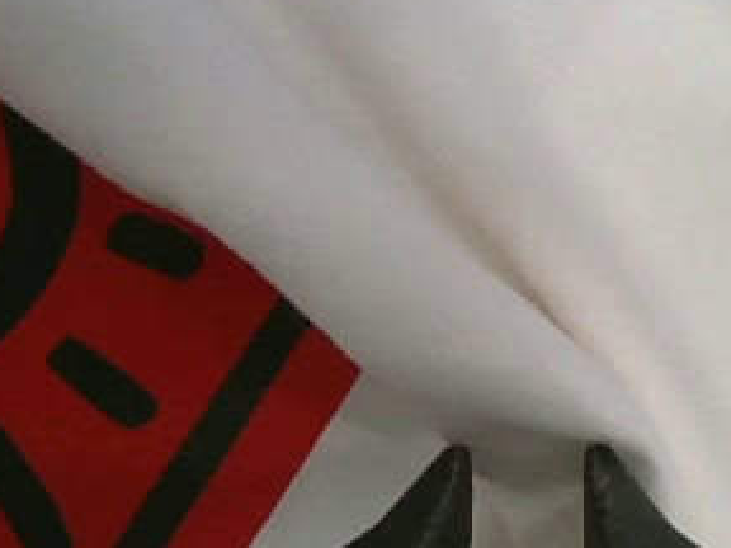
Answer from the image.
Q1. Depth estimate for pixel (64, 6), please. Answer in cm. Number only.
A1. 13

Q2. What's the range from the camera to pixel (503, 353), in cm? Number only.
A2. 15

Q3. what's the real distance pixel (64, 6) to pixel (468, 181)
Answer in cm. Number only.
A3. 6

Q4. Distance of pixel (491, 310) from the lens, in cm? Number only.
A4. 15

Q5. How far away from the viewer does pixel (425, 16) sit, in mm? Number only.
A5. 139

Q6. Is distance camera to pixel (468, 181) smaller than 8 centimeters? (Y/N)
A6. N

